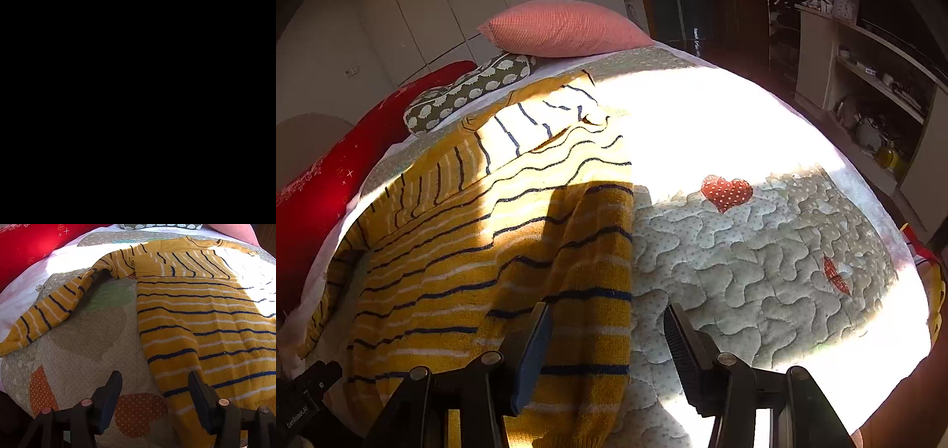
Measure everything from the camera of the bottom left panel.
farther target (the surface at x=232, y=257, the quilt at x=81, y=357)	surface at x=232, y=257
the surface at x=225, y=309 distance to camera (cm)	21.0
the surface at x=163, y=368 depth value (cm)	15.0
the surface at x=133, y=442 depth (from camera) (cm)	13.0
